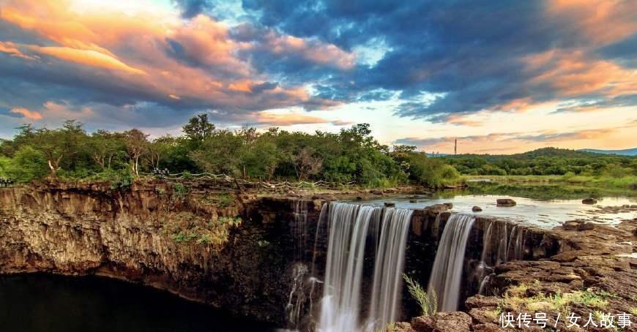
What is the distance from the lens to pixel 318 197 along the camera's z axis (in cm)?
1956

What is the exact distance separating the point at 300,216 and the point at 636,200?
23.8 metres

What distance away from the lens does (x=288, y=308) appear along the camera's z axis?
53.8 ft

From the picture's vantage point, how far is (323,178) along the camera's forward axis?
26578mm

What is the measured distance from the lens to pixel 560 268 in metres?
6.90

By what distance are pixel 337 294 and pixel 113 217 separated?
51.8 feet

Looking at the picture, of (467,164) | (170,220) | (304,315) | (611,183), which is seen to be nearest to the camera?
(304,315)

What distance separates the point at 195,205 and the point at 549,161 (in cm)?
6311

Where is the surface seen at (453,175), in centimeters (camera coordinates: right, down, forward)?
(1628, 119, 3625)

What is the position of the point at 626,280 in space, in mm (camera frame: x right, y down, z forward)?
(5884, 2190, 5750)

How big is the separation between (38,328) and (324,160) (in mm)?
20810

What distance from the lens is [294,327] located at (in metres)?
15.9

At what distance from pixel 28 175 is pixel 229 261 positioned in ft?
51.8

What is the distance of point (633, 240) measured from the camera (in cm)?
913

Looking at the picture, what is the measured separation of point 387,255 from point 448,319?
9.65 m

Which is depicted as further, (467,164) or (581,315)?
(467,164)

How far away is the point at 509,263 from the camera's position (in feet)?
25.9

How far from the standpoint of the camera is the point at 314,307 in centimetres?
1608

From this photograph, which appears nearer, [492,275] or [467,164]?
[492,275]

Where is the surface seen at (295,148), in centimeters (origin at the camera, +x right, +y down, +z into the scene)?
(-205, -153, 2669)

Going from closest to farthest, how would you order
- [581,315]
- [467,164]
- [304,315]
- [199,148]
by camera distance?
[581,315]
[304,315]
[199,148]
[467,164]

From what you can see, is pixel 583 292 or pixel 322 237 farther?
pixel 322 237

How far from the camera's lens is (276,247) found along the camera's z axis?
1789cm
